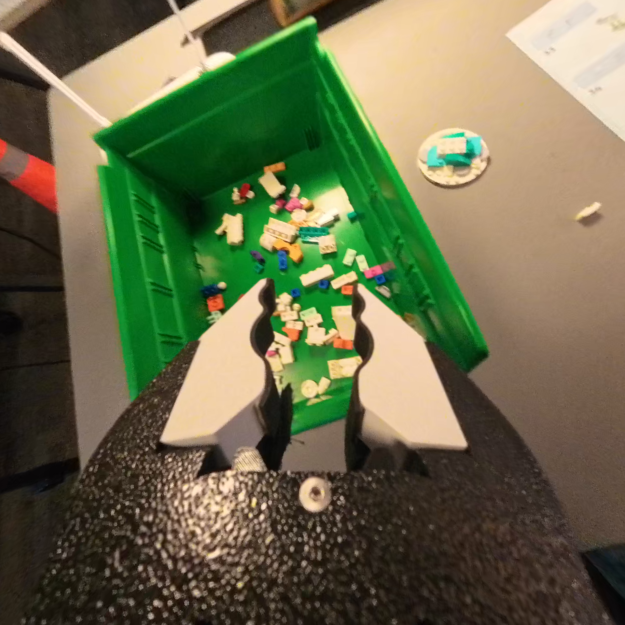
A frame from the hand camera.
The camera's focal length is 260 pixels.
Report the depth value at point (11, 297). Roughly 1.401m.
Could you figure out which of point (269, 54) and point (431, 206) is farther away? Point (431, 206).
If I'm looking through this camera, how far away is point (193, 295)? Roughly 0.268m.
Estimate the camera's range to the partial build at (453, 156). Roughly 0.252m.
